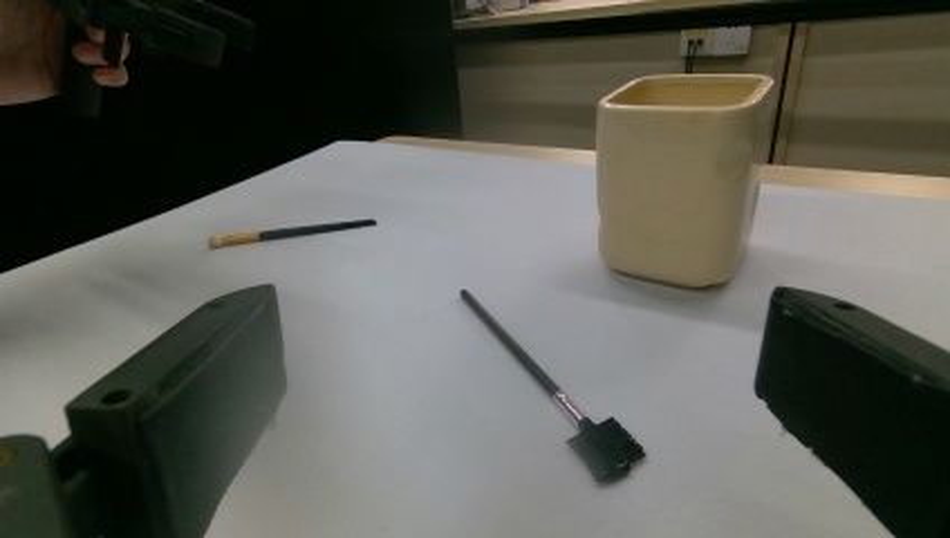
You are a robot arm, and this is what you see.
**Suppose the cup gets flicked horizontally so it crosses the whole picture before leaving. Does it go right or left?**
left

**Which way should I slide the picture under the crop box to centre the cup, right or left?**
left

